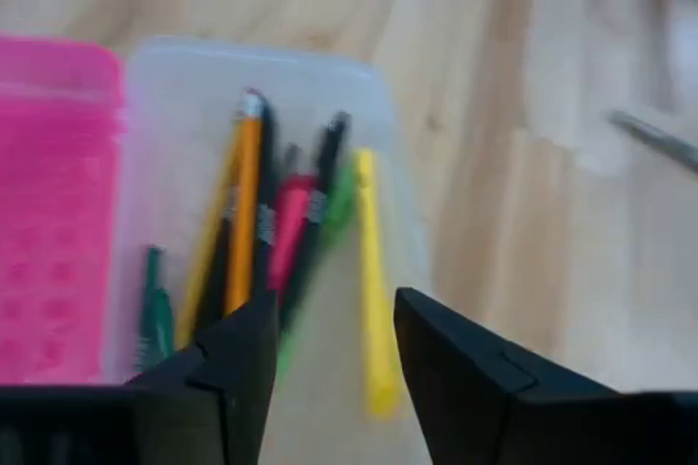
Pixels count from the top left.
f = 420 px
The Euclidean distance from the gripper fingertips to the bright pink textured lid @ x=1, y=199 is 0.18 metres.
